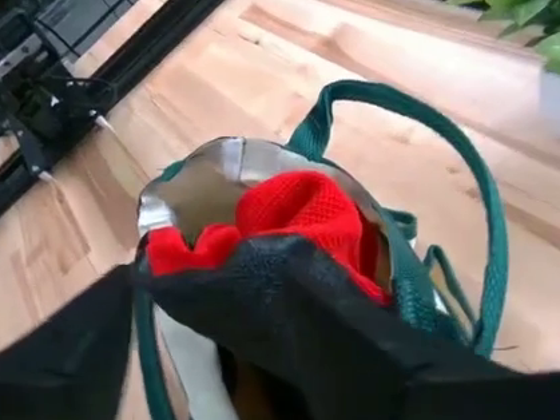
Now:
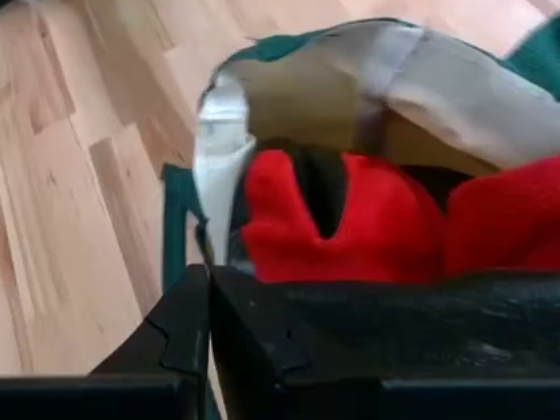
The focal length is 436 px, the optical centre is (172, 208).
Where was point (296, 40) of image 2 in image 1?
[181, 163]
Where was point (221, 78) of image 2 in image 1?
[144, 197]
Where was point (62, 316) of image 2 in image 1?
hidden
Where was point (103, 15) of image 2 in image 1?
[100, 175]
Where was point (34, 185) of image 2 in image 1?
hidden
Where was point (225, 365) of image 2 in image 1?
on the gripper
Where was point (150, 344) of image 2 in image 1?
on the gripper
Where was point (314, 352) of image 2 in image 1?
on the gripper
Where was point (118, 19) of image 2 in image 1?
[111, 175]
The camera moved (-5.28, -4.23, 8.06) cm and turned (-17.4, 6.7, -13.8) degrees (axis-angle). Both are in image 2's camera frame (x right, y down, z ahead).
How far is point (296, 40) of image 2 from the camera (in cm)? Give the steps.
In image 1: (181, 163)
Lens distortion: small
Without the rotation = (181, 163) rotated by (17.4, -6.7, 13.8) degrees = (157, 19)
Disparity in x = 157 − 296 = -139 px
Pixels from centre = 157 − 172 = -15 px
Depth = (focal length × move right − pixels from centre × move ahead) ÷ disparity = (436 × (-5.28) − (-15) × 8.06) ÷ (-139) = (-2302.08 − (-120.9)) ÷ (-139) = -2181.18 ÷ (-139) = 15.7 cm
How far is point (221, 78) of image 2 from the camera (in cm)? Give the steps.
In image 1: (144, 197)
Lens distortion: small
Without the rotation = (144, 197) rotated by (17.4, -6.7, 13.8) degrees = (110, 46)
Disparity in x = 110 − 221 = -111 px
Pixels from centre = 110 − 172 = -62 px
Depth = (focal length × move right − pixels from centre × move ahead) ÷ disparity = (436 × (-5.28) − (-62) × 8.06) ÷ (-111) = (-2302.08 − (-499.72)) ÷ (-111) = -1802.36 ÷ (-111) = 16.2 cm
